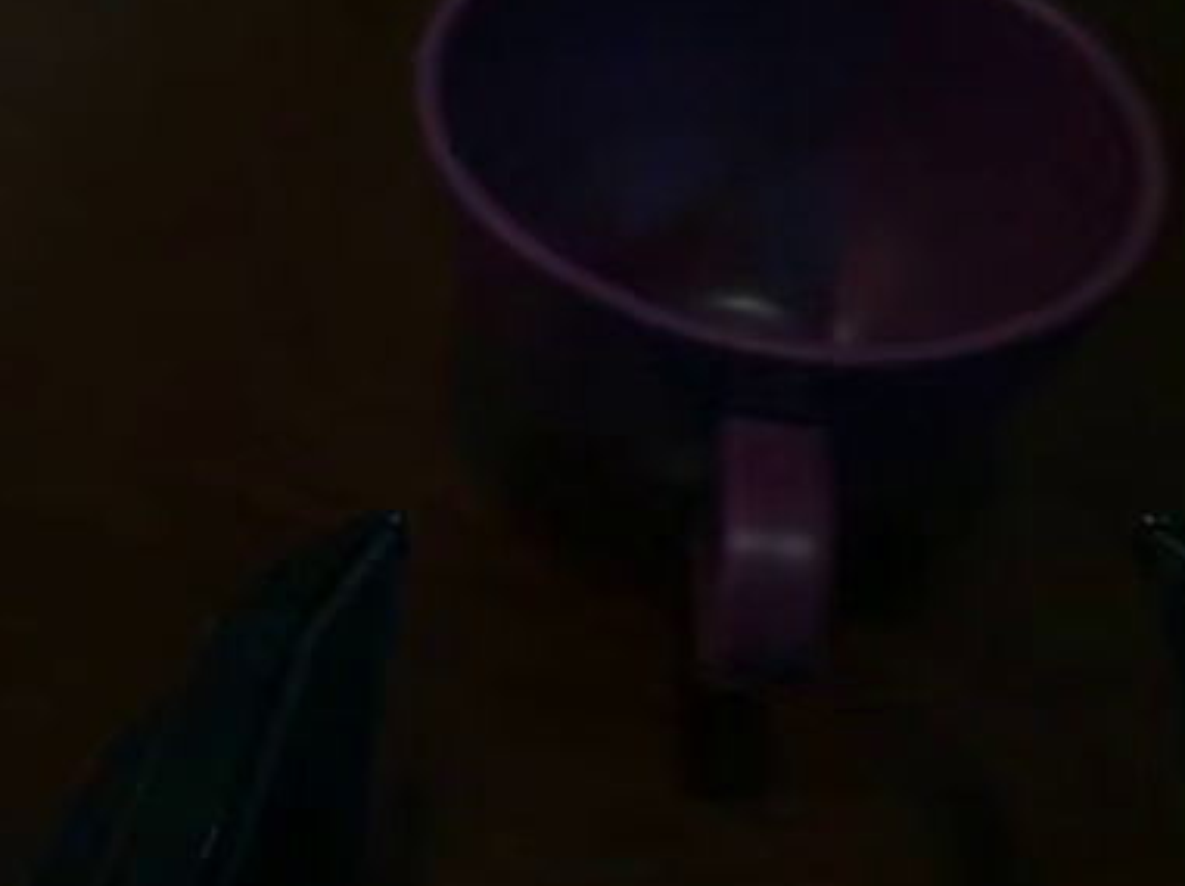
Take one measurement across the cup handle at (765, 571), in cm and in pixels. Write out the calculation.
Physical size ≈ 2.8 cm
Edges: (765, 421), (765, 682)
Size in pixels = 682 - 421 = 261 px
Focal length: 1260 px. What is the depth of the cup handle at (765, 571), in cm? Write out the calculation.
Distance from the camera = focal length * physical size / size in pixels = 1260 * 2.8 / 261 = 13.5 cm
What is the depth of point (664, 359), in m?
0.132
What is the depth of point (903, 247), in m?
0.199
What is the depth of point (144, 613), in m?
0.162
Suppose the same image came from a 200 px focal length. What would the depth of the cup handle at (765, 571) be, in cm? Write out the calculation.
Distance from the camera = focal length * physical size / size in pixels = 200 * 2.8 / 261 = 2.1 cm
